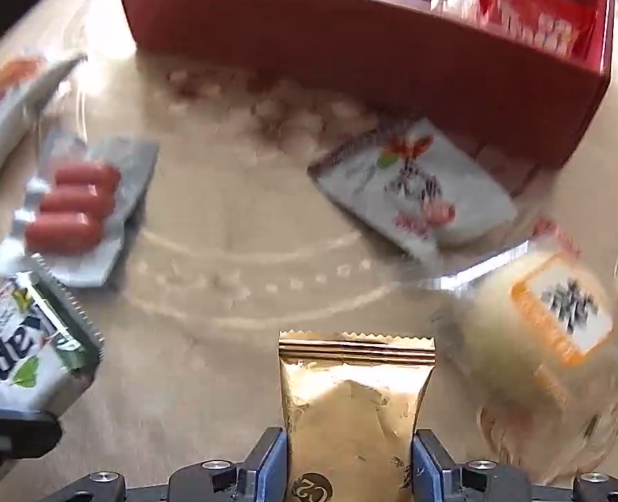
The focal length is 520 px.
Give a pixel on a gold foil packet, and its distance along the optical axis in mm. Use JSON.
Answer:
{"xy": [354, 410], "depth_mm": 135}

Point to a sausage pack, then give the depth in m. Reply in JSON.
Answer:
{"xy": [76, 201], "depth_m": 0.227}

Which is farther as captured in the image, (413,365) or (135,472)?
(135,472)

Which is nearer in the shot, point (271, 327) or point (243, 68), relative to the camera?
point (271, 327)

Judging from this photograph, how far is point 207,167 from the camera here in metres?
0.252

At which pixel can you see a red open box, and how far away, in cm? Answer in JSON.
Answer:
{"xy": [354, 36], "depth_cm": 24.0}

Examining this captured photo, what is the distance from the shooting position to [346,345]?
0.480 ft

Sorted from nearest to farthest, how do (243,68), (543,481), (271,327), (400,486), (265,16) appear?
(400,486) < (543,481) < (271,327) < (265,16) < (243,68)

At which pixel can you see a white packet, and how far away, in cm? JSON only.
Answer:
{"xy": [416, 188], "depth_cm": 22.5}

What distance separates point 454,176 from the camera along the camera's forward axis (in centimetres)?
22.1

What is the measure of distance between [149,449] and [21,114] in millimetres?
206

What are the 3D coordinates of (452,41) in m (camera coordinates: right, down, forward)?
(0.063, -0.097, 0.216)

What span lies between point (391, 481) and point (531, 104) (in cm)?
18.2

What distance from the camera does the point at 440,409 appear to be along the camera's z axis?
0.184m

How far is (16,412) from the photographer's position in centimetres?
13.7

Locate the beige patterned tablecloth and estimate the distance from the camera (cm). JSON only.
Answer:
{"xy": [251, 285], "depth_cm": 21.6}

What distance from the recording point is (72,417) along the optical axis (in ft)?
0.612

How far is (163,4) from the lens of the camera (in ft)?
0.898

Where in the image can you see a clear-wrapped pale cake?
(534,327)

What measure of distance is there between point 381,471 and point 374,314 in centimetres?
8.7

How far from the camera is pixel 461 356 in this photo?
0.617 feet

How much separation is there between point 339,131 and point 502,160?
85 mm

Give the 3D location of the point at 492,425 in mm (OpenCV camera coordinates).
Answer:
(70, 65, 179)
